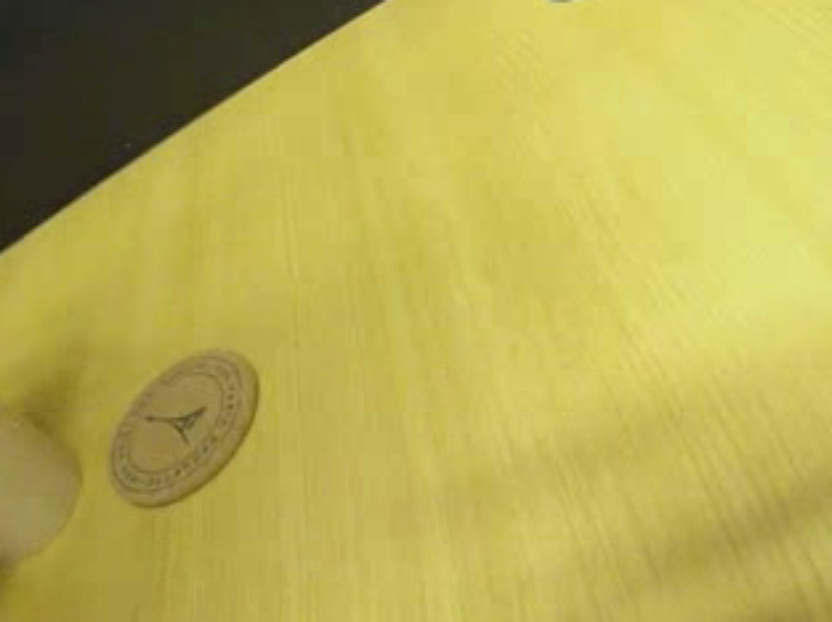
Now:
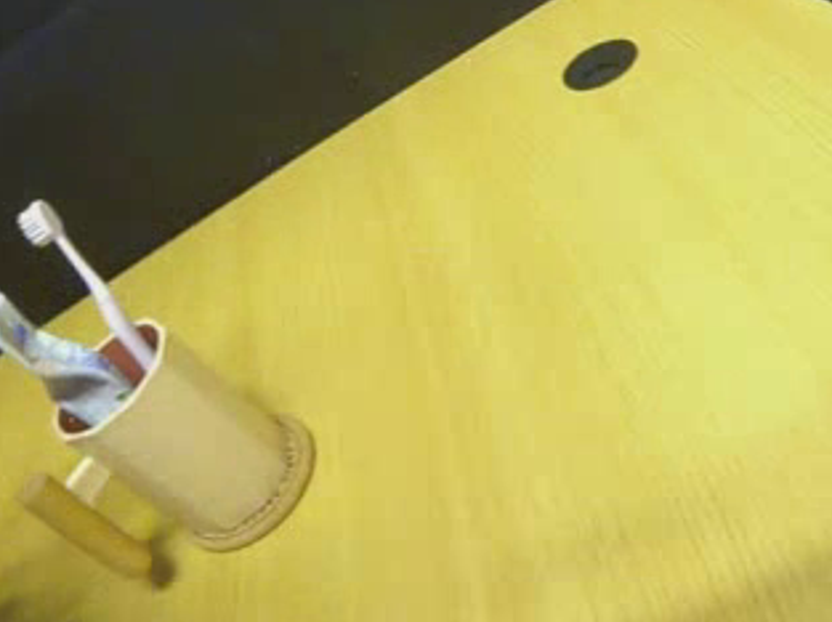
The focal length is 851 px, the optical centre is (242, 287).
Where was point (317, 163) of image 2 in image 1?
[272, 87]
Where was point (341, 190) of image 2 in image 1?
[297, 111]
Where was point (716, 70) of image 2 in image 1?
out of view
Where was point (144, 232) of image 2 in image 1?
[92, 159]
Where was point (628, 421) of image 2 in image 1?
[625, 352]
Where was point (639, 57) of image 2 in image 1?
out of view
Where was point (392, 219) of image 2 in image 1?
[351, 139]
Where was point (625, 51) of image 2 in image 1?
out of view
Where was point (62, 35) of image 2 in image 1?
out of view
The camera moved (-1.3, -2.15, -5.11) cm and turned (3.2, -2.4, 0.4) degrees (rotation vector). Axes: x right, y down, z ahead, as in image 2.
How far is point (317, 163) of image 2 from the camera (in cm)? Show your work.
In image 1: (272, 87)
Lens distortion: too large to triangulate
Depth by eye ≈ 67.9 cm
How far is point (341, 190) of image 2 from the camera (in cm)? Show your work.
In image 1: (297, 111)
Lens distortion: too large to triangulate
Depth by eye ≈ 61.5 cm
